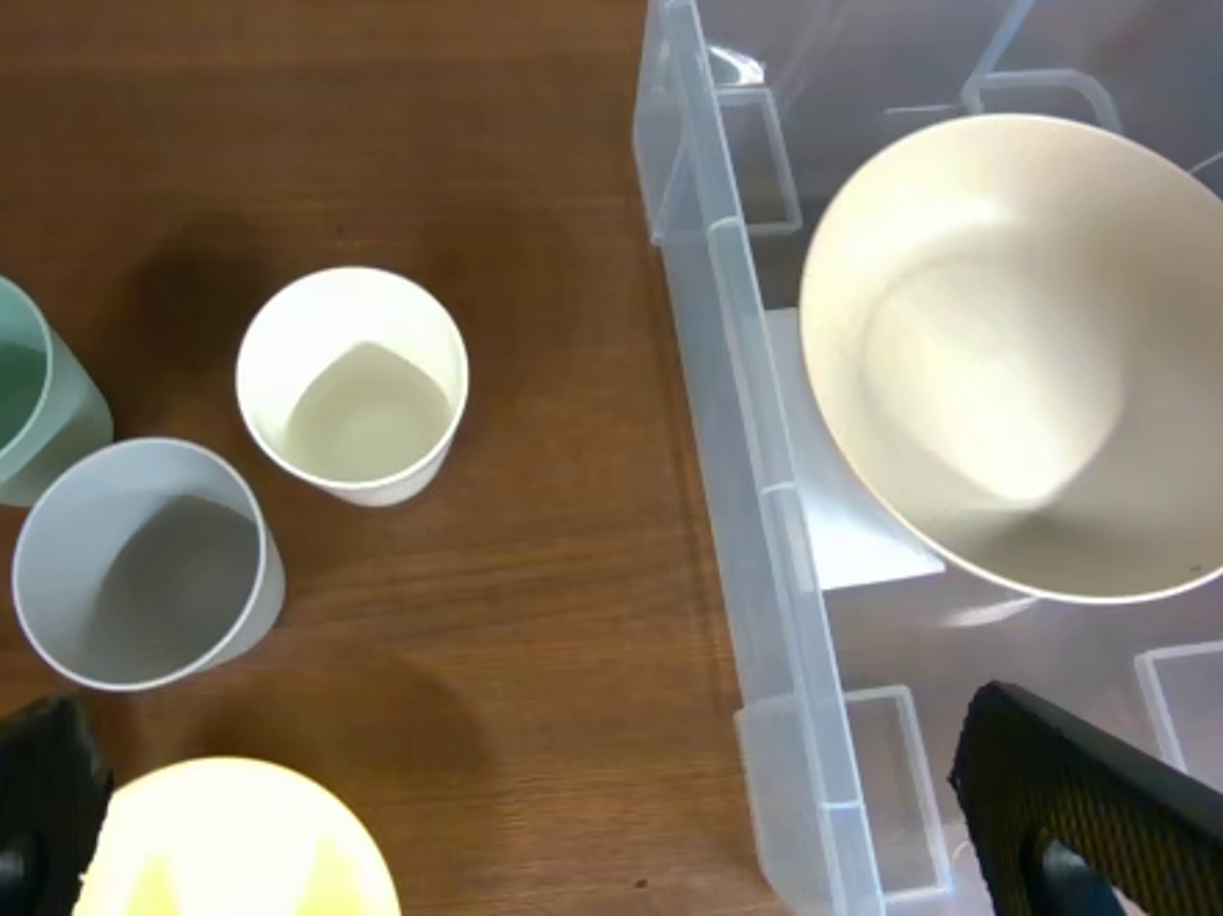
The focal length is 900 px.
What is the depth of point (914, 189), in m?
0.389
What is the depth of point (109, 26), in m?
0.432
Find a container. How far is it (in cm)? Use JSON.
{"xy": [1216, 34], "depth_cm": 38.7}
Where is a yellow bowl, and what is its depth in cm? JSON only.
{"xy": [1055, 347], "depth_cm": 38.4}
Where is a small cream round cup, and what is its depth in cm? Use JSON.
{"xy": [145, 554], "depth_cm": 34.4}
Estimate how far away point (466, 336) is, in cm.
39.5
